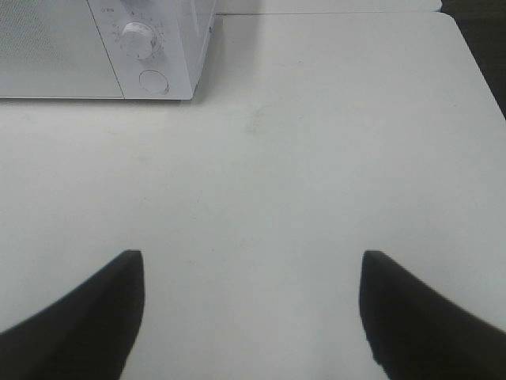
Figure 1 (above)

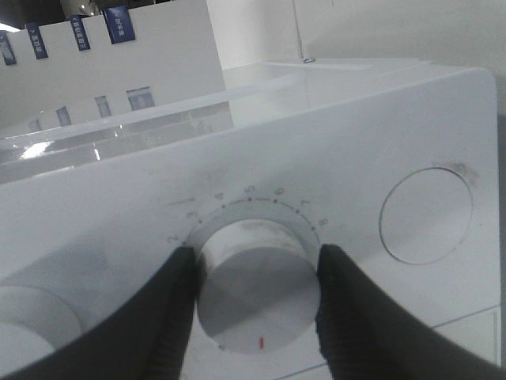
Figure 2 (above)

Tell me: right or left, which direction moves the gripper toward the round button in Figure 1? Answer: left
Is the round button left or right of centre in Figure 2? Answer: right
